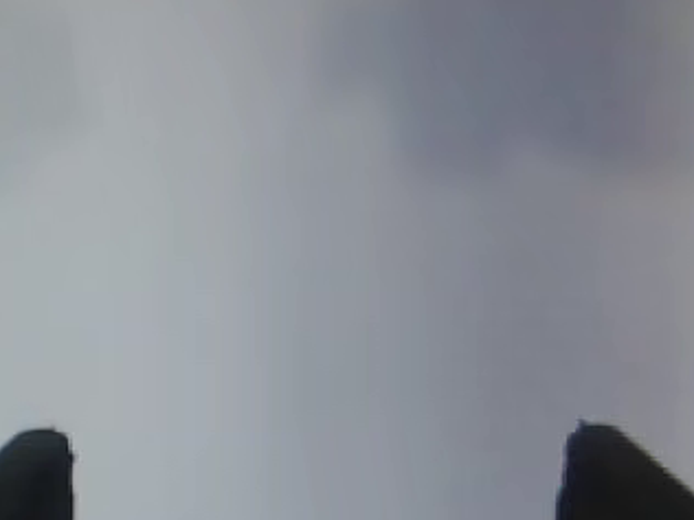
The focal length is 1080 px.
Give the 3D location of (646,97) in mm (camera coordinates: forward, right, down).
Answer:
(278, 76, -41)

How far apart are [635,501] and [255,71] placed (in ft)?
0.613

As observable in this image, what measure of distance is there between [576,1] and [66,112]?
13.1 centimetres

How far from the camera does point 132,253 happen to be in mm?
268

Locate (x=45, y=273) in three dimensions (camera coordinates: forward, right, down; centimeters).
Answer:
(26.6, -7.5, 0.3)

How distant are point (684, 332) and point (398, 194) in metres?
0.082

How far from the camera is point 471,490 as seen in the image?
0.281 metres

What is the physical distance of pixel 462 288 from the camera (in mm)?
277

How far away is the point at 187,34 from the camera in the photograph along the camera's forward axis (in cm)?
26.5

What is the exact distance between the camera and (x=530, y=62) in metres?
0.274

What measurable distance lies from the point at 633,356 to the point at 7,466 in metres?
0.206

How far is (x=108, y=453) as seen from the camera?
27.1 centimetres

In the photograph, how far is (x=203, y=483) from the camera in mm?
275

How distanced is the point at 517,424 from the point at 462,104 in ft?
0.273

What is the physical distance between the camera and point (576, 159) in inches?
10.90

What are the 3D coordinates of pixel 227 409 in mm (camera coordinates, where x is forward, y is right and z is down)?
(273, -30, 38)

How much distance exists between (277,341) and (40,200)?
6.9cm

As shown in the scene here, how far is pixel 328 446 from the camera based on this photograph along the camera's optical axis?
277 millimetres
